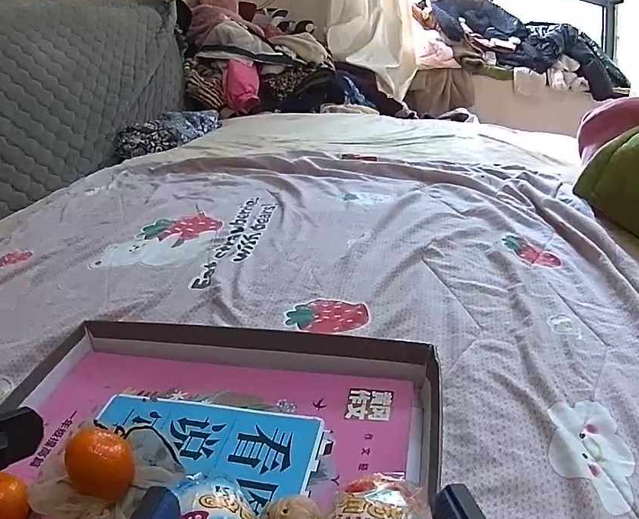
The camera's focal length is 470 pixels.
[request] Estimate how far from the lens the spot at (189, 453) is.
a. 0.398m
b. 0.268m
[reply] b
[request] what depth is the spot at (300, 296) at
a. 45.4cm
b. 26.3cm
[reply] a
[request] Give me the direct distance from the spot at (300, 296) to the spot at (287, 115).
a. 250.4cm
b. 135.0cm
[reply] b
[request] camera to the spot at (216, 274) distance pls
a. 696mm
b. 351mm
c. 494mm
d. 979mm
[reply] c
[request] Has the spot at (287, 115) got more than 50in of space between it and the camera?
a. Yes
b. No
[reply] a
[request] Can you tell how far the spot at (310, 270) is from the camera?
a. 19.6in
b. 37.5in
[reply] a
